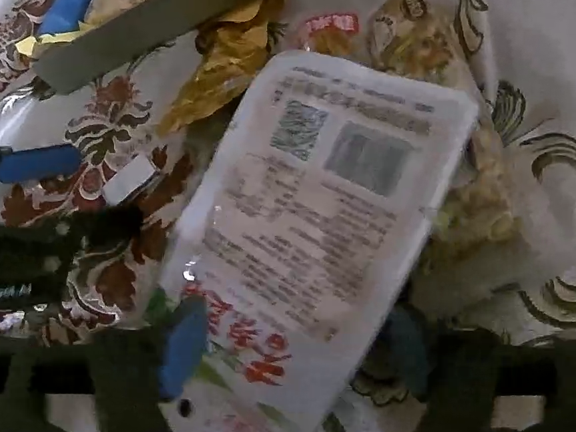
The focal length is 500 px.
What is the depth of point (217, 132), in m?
0.253
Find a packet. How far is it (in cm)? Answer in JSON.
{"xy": [304, 226], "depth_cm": 16.8}
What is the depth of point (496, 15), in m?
0.201
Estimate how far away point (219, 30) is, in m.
0.279
